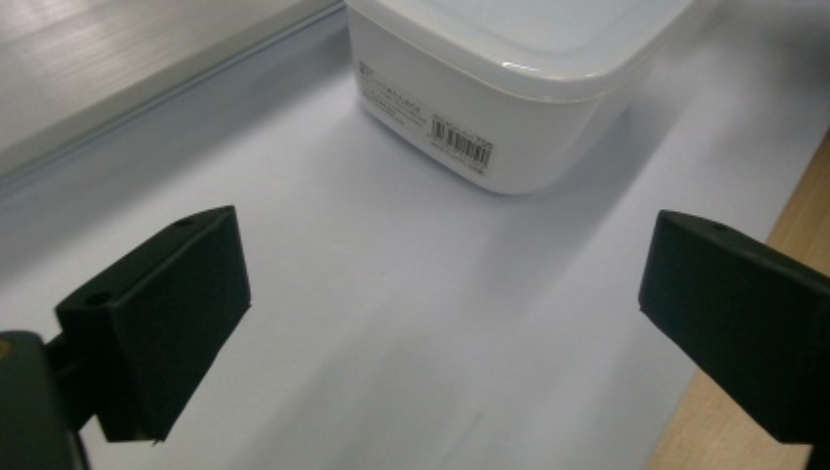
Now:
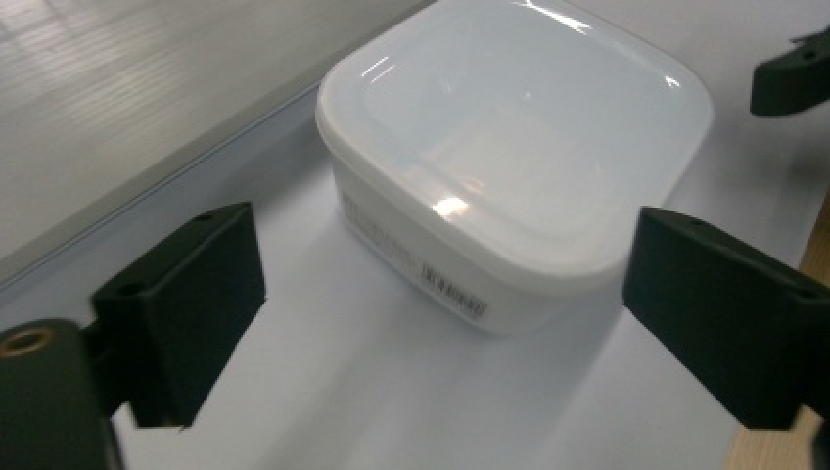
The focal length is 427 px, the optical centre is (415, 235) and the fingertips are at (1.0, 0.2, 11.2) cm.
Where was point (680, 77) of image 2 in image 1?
out of view
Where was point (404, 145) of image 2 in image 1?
out of view
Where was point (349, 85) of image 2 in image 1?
out of view
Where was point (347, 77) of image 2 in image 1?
out of view
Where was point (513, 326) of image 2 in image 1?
[527, 175]
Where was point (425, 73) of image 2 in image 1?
out of view
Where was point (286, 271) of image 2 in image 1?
[306, 164]
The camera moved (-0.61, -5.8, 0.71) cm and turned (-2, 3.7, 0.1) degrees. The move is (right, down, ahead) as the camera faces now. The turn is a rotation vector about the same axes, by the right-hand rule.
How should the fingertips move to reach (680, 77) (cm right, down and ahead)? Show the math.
Same point in image 1: out of view, so can't triangulate
Depth ≈ 15.7 cm
Right of the camera ≈ 9.9 cm
Down from the camera ≈ -5.9 cm
Offset = (right, down, depth) - fingertips = (9.9, -5.9, 15.7) - (1.0, 0.2, 11.2) = (8.9, -6.1, 4.5) cm
Between the fingers? no
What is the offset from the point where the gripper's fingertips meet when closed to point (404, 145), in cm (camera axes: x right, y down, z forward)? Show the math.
Same point in image 1: out of view, so can't triangulate
Depth ≈ 13.1 cm
Right of the camera = (x - centre x) × depth / focal length = (404 - 415) × 13.1 / 427 = -0.3 cm
Down from the camera = (y - centre y) × depth / focal length = (145 - 235) × 13.1 / 427 = -2.8 cm
Offset = (right, down, depth) - fingertips = (-0.3, -2.8, 13.1) - (1.0, 0.2, 11.2) = (-1.3, -3.0, 1.9) cm
Between the fingers? no
